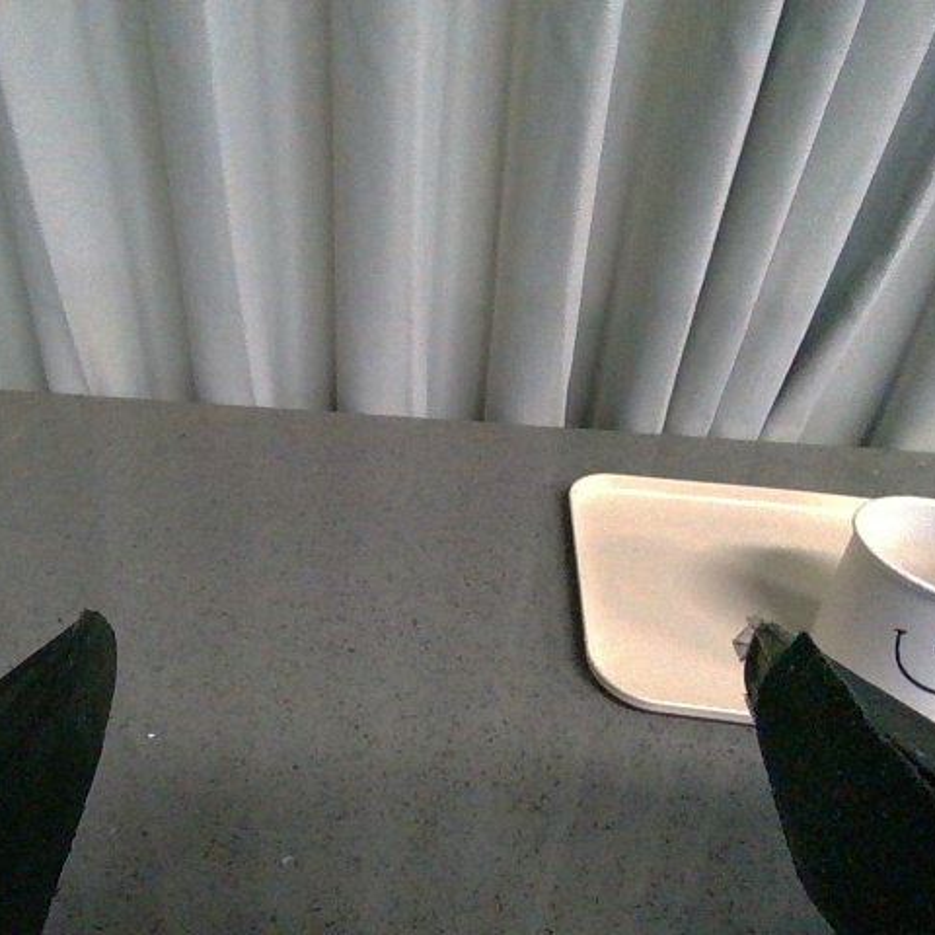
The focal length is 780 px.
Work out how far left or right the plate at [684, 587] is from the claw. Roughly is fine. Reply in plain English.
It comes to 201 mm right.

Give me the side offset to the mug at [920, 614], measured from the fingertips. Roughly is fine. Reply in plain English.
I'd say 256 mm right.

In gripper-forward terms, how far away is the mug at [920, 614] from the tips? Roughly is fine. Reply in plain English.
201 mm in the pointing direction.

What forward distance along the gripper's pointing direction separates the fingertips from the plate at [684, 587]? Roughly is fine. Reply in plain English.
Approximately 312 mm.

